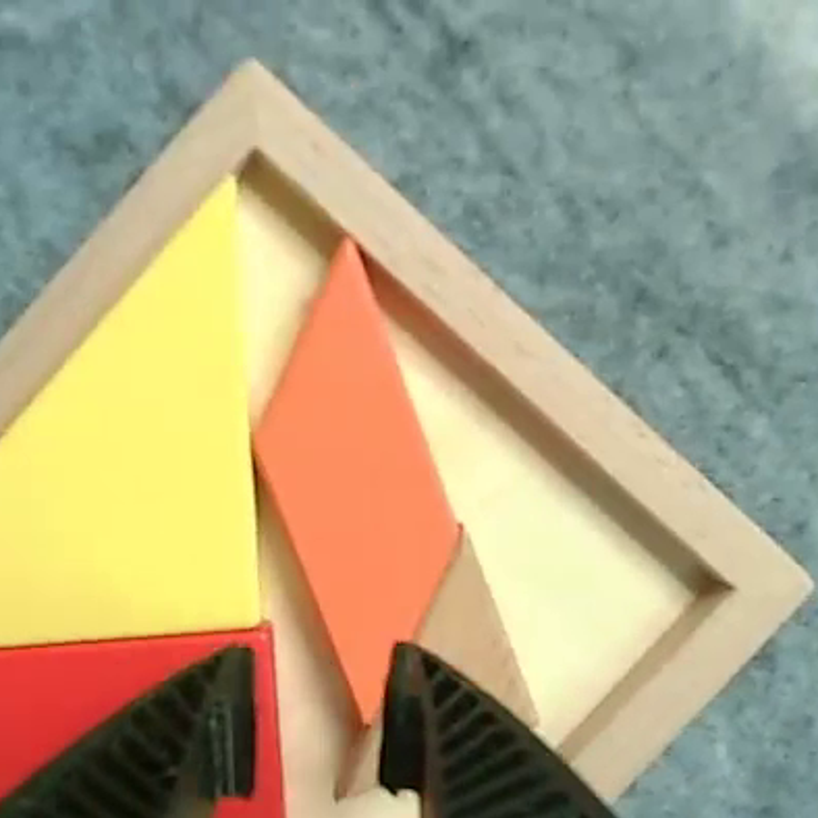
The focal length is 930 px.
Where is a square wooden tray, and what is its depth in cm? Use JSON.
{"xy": [640, 590], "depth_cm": 15.5}
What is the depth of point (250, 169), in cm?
14.4
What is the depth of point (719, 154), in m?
0.150
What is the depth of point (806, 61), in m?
0.150
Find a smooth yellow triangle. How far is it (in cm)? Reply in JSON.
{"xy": [104, 520], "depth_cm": 14.4}
